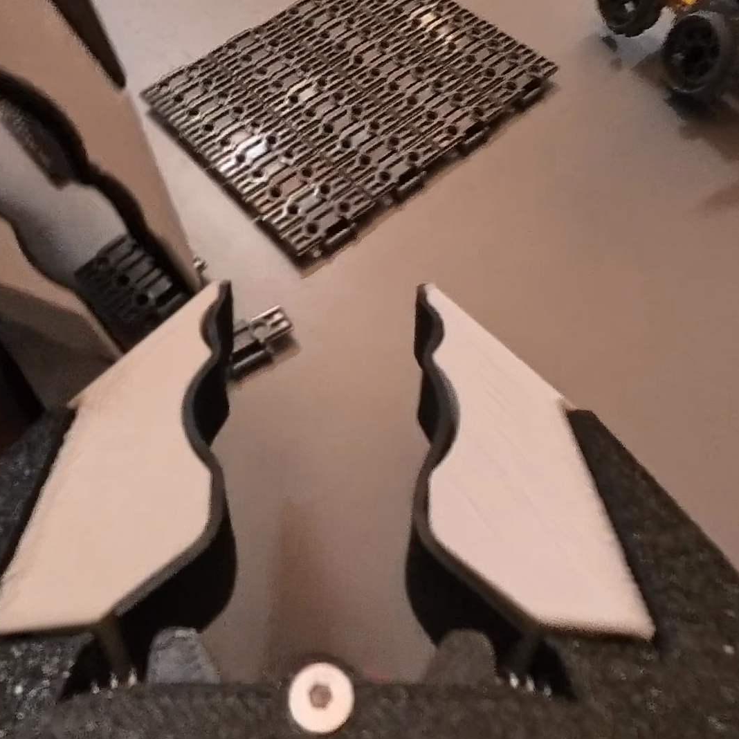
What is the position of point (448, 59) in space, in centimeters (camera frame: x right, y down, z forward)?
(3.6, -14.3, 25.3)

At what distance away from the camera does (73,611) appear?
6.2cm

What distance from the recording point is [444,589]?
7.5 cm

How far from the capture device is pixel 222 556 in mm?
74

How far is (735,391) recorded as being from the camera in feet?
0.646

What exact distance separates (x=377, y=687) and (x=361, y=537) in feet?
0.399

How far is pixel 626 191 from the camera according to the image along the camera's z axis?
23.2 centimetres

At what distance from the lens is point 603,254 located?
0.219 metres

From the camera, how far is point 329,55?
0.253 metres

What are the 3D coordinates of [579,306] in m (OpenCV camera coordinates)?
(0.076, -0.024, 0.209)

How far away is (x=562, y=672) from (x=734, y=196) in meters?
0.233

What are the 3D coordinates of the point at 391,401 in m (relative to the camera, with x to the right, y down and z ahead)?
(0.007, 0.011, 0.192)

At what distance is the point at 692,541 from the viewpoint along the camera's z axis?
7.6cm

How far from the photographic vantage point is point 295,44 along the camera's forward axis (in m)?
0.255
